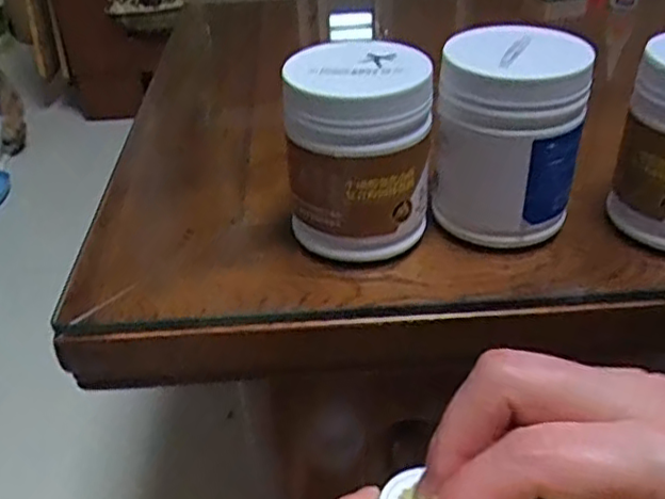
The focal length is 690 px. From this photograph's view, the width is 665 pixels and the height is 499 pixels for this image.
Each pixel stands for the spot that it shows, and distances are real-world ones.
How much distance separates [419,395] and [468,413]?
0.265 meters

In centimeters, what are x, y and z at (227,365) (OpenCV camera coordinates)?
(-6.4, 7.0, 42.2)

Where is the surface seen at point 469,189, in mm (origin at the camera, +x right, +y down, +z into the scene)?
(84, -37, 428)

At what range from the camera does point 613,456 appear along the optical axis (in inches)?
7.43

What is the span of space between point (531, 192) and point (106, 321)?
262 mm

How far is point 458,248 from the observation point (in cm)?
45.0

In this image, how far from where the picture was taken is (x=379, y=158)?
0.392 m

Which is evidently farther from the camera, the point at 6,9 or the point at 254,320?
the point at 6,9

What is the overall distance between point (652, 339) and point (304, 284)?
221 millimetres

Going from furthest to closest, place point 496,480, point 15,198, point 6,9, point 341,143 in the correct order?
point 6,9, point 15,198, point 341,143, point 496,480

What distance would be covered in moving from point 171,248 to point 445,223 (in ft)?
0.600

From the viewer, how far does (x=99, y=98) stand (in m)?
1.709

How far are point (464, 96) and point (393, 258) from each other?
0.108 meters

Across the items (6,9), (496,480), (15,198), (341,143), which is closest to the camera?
(496,480)

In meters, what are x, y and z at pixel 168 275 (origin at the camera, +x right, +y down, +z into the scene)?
(-0.104, 0.017, 0.444)

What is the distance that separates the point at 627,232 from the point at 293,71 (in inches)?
9.14

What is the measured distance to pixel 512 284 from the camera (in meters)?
0.419

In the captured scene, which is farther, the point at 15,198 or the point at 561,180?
the point at 15,198

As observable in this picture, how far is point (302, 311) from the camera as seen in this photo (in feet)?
1.316

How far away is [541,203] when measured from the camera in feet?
1.391

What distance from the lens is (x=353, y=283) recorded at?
0.429m

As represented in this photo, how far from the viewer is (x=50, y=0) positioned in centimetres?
155.9
